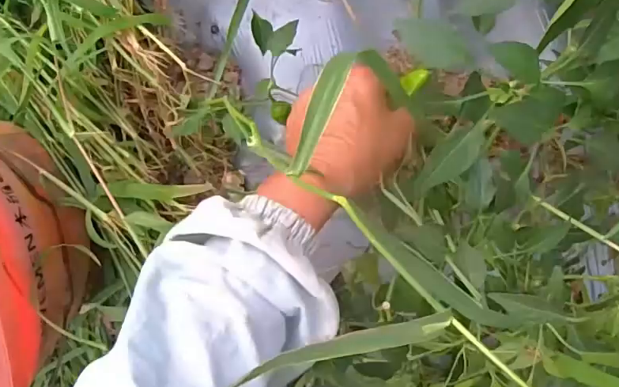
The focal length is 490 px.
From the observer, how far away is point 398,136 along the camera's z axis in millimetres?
317

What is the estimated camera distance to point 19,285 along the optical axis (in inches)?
11.63

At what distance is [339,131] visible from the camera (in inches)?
11.85

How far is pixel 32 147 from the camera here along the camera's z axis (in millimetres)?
423

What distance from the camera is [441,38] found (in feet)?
0.688

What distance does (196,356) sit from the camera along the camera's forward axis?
21.0 centimetres

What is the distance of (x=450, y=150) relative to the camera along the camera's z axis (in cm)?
23.1

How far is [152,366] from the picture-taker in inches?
7.81
